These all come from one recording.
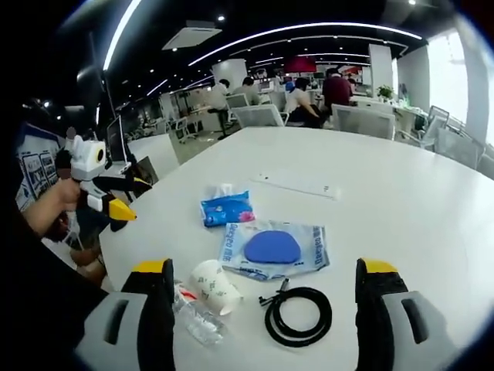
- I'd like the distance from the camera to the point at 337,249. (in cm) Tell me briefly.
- About 30.4 centimeters.
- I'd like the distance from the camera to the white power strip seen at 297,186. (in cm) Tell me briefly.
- Maybe 50.5 centimeters.
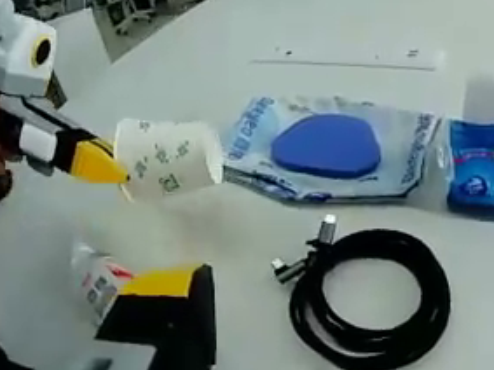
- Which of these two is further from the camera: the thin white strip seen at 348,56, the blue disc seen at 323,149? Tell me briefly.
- Looks like the thin white strip.
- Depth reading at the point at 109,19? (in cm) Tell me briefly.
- 437.5 centimeters.
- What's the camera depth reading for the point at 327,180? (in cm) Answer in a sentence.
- The camera is 34.1 centimeters from the point at 327,180.
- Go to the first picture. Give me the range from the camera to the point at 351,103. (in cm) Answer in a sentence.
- I'd say 228.6 centimeters.
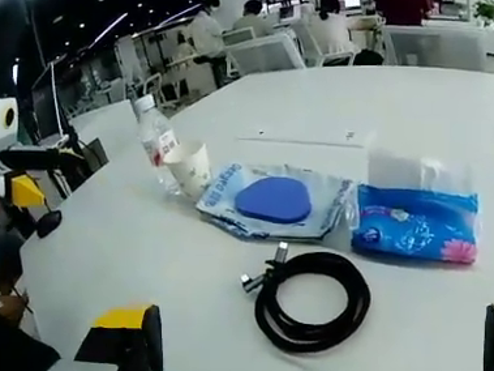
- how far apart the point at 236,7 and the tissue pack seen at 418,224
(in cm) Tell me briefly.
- Estimated: 548.7 centimeters.
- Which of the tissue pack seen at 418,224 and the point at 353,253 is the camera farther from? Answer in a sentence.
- The point at 353,253, it's more distant.
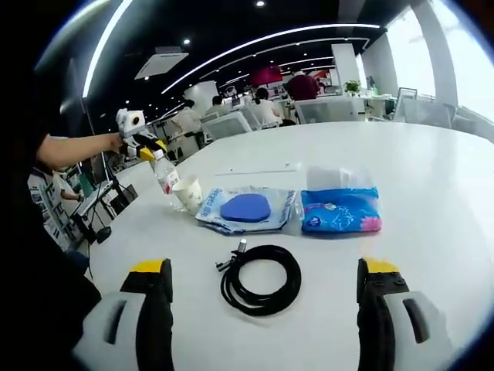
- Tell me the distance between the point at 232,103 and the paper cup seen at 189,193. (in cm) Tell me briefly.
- Straight line: 374.4 centimeters.
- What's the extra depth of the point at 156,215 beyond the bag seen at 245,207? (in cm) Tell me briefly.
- Something like 10.7 centimeters.
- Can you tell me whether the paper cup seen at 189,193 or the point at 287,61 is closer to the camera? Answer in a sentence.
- The paper cup seen at 189,193 is closer.
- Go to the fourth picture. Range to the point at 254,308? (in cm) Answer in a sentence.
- It's 16.8 centimeters away.
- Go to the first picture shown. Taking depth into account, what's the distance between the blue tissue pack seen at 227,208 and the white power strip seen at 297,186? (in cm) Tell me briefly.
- approx 22.9 centimeters
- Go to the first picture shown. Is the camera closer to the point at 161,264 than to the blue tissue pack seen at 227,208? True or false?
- true
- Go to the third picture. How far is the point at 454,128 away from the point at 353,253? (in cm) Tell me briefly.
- Roughly 35.4 centimeters.
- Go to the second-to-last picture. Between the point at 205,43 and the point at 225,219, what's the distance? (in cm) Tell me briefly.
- 357.1 centimeters or so.
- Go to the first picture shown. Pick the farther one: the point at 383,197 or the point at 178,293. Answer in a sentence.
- The point at 383,197 sits farther back.
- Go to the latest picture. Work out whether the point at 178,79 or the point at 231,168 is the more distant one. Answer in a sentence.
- The point at 178,79 is further away.
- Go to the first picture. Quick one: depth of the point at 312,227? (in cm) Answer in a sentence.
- It's about 34.6 centimeters away.
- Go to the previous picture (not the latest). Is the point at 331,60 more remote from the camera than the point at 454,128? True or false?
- true
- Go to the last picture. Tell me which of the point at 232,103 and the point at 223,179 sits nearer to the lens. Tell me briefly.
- The point at 223,179.
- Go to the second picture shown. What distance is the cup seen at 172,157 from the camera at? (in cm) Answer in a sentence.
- It's about 29.2 centimeters away.
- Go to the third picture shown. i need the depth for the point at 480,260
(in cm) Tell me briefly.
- Roughly 20.1 centimeters.
